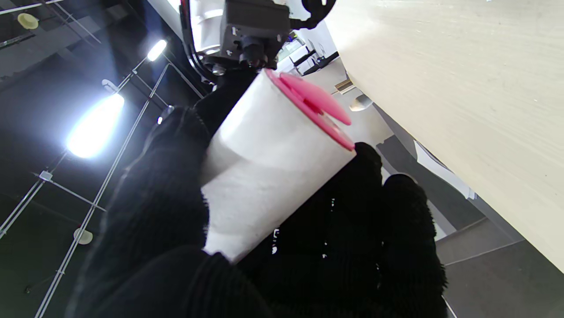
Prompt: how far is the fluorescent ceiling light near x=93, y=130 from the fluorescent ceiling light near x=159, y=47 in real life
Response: 3.016 m

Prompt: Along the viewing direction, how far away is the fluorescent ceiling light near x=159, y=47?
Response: 5.042 m

